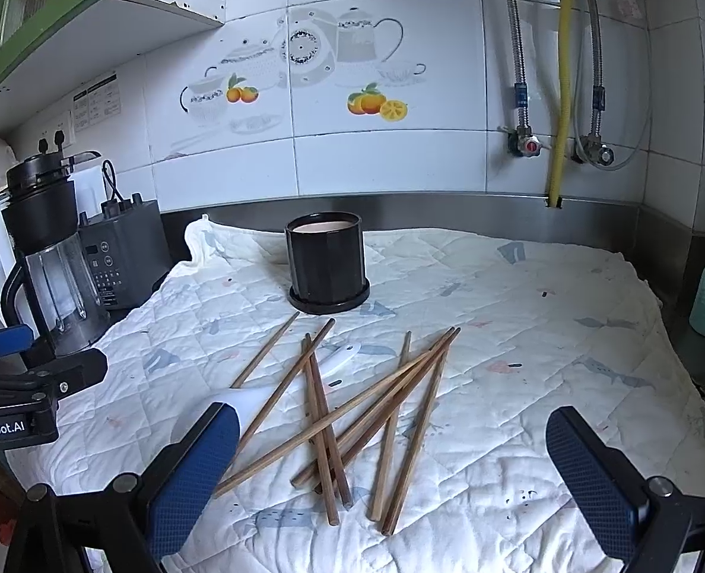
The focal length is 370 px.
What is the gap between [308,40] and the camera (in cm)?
51.0

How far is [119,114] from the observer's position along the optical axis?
0.607 metres

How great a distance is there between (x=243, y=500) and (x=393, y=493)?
11.0cm

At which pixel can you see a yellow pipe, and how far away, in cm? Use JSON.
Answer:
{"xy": [564, 66], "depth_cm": 41.4}

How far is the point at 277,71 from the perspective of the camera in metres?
0.541

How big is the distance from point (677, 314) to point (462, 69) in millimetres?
514

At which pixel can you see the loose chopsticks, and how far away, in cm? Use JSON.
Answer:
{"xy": [365, 417], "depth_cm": 28.7}

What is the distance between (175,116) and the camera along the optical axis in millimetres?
598

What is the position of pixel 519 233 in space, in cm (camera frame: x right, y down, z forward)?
(28.0, -9.2, 56.5)

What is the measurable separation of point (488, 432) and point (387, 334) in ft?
0.582

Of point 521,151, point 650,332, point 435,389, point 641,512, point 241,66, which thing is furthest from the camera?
point 241,66

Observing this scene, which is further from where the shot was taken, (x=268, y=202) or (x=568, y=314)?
(x=268, y=202)

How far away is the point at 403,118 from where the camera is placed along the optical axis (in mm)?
548

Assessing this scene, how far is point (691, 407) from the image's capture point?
22.3 cm

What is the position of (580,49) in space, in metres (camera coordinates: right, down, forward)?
(0.370, -0.409, 0.428)

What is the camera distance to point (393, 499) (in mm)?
217

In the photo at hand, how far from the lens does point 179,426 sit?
297mm

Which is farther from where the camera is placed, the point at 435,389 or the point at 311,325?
the point at 311,325

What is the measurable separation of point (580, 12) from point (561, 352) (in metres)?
0.570
